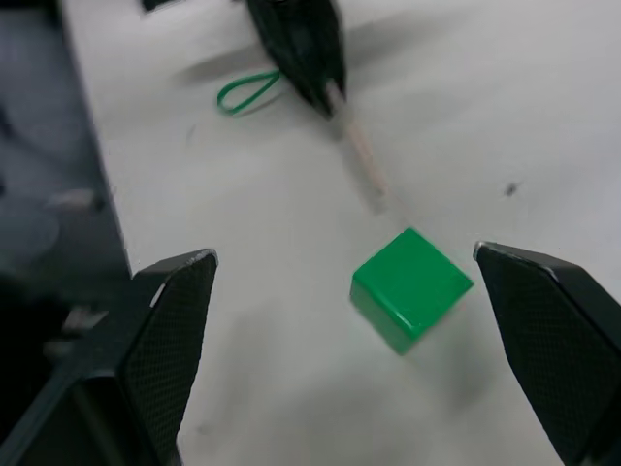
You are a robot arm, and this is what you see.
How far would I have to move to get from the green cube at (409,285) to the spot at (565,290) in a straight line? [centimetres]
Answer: roughly 5.7 cm
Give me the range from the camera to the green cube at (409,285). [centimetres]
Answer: roughly 12.3 cm
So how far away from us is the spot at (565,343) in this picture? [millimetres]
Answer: roughly 67 mm
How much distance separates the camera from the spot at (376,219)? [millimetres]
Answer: roughly 164 mm
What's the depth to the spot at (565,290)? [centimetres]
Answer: roughly 6.8 cm
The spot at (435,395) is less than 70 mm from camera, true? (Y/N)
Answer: N
